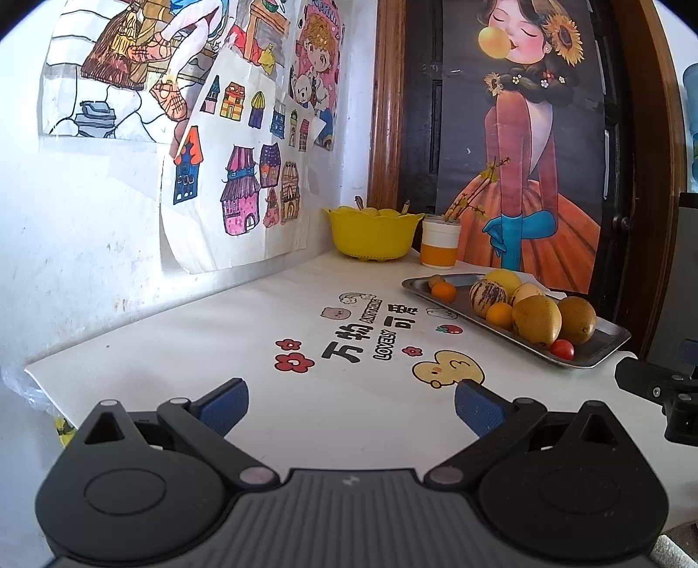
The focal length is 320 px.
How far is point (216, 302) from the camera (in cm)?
32.2
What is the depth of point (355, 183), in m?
0.772
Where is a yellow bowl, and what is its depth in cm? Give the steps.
Location: (367, 237)
Endpoints: (332, 232), (413, 237)
Size in the image = √((413 - 332)² + (237 - 232)²) = 81 px
Real size ≈ 16.4 cm
Depth = focal length · real size / size in the image = 320 · 16.4 / 81 = 64.8 cm
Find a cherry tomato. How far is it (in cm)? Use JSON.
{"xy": [563, 350], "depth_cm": 25.4}
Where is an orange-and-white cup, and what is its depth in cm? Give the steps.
Location: (439, 235)
Endpoints: (421, 240), (457, 245)
Size in the image = √((457 - 421)² + (245 - 240)²) = 36 px
Real size ≈ 7.5 cm
Depth = focal length · real size / size in the image = 320 · 7.5 / 36 = 66.7 cm
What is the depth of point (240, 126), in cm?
32.8
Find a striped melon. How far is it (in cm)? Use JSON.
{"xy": [485, 292], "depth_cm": 34.7}
